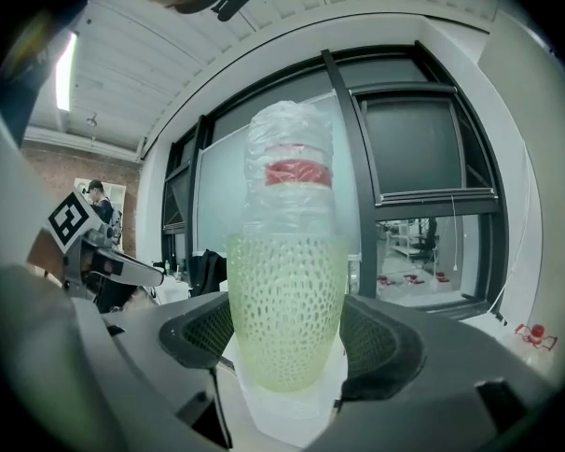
I'd like the distance from the camera to the pale green dimpled cup located at <287, 309>.
1: 22.9 cm
2: 6.3 cm
3: 12.0 cm
4: 3.3 cm
2
Tell me: point <364, 212> or point <204, 156>, which is nearer the camera?
1: point <204, 156>
2: point <364, 212>
2
Can you tell if point <207, 192> is more than 60 cm away from the camera?
1: Yes
2: No
1
Estimate the camera's range to point <365, 272>.
1: 68.0 cm
2: 284.2 cm
3: 139.0 cm
4: 581.1 cm
1
what is distance of point <307, 190> to the camera
1: 17.6 cm
2: 48.2 cm
3: 29.1 cm
3
If you measured from the camera, would point <312, 239> or point <323, 208> be closer?
1: point <312, 239>
2: point <323, 208>
1
What distance is there between the pale green dimpled cup located at <287, 309> and point <312, 239>?
1: 7.1 cm
2: 1.9 cm
3: 3.7 cm
3
